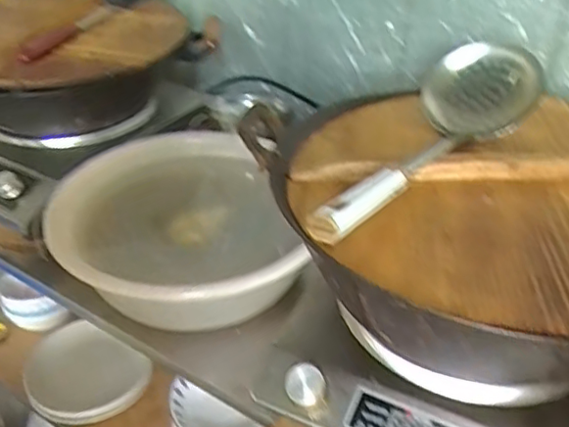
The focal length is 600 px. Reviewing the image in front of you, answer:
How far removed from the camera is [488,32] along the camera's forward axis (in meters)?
0.748

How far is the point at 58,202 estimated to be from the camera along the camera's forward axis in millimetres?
746

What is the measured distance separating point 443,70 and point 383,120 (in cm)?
8.4

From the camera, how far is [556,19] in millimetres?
690

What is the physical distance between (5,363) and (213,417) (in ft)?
1.593

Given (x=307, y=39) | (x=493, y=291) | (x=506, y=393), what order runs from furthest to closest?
(x=307, y=39), (x=506, y=393), (x=493, y=291)

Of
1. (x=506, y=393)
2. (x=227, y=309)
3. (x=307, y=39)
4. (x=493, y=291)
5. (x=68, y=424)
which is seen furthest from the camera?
(x=68, y=424)

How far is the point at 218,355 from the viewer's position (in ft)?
2.522

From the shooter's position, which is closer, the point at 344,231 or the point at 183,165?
the point at 344,231

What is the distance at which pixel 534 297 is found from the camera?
1.424 ft

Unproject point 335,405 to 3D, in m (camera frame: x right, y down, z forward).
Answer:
(0.050, 0.188, 0.585)

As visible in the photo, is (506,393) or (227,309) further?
(227,309)

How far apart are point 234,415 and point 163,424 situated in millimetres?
171

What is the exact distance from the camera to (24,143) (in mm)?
849

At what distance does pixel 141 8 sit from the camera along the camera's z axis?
82.7 centimetres

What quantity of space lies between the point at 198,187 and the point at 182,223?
3.38 inches

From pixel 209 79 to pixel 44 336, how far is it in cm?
60.6

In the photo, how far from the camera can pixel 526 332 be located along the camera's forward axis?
1.329 feet

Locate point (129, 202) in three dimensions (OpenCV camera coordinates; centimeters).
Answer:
(-21.6, -1.6, 83.5)

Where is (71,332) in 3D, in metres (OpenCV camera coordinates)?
(-0.414, 0.231, 1.166)

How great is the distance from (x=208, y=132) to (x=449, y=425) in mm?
522

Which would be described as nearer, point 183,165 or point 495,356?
point 495,356

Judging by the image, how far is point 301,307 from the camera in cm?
68.4
